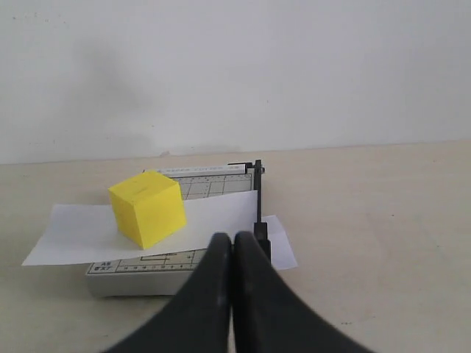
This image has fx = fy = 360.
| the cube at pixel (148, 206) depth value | 402 mm |
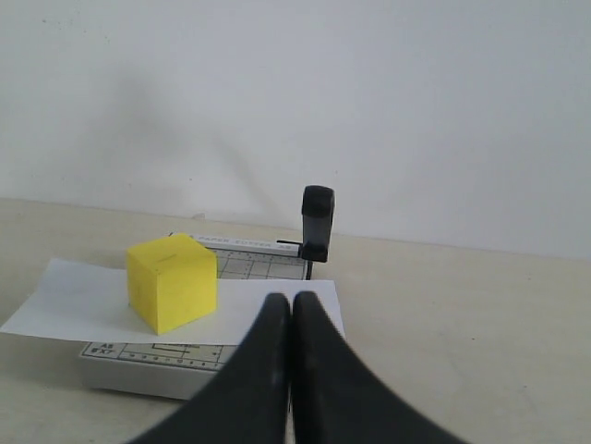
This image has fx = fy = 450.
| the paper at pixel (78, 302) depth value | 444 mm |
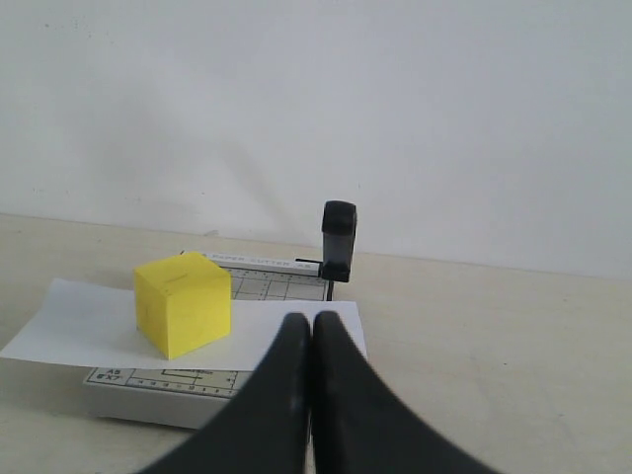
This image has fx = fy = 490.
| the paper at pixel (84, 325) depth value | 443 mm |
